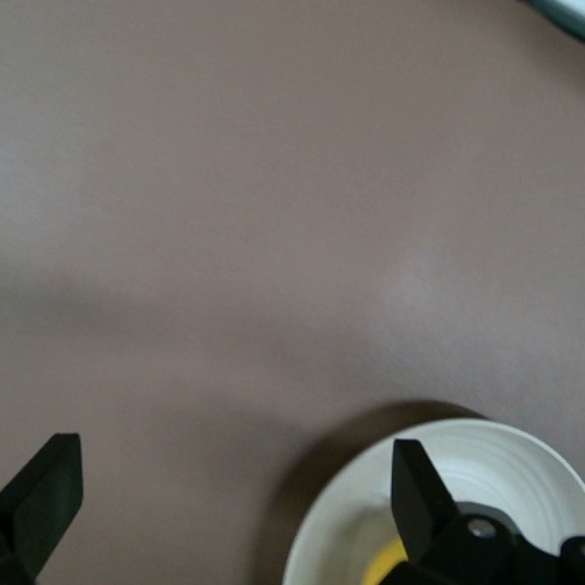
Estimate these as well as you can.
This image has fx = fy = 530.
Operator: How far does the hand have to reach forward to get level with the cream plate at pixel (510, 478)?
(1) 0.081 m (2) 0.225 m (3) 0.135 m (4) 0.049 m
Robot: 3
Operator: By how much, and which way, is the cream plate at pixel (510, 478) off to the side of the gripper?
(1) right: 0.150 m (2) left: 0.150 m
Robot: 1
